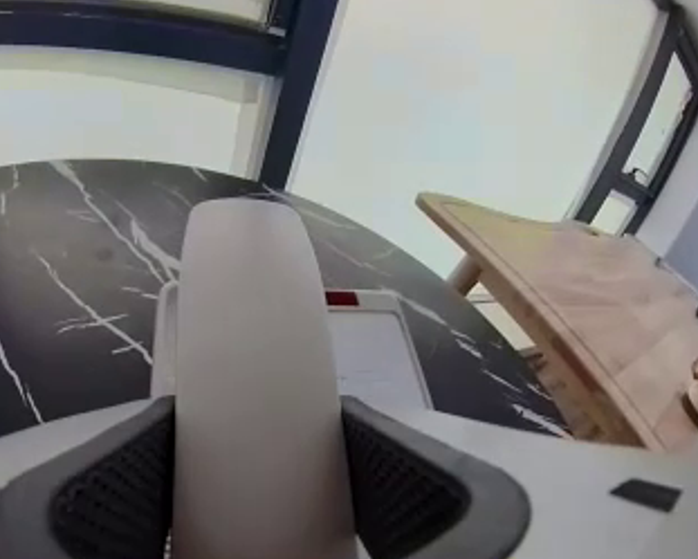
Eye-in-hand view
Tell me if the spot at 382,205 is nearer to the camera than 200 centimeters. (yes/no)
yes

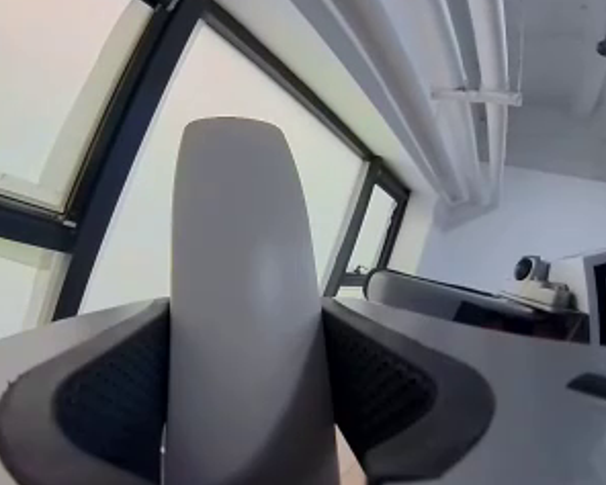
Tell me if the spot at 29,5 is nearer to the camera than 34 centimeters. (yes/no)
no

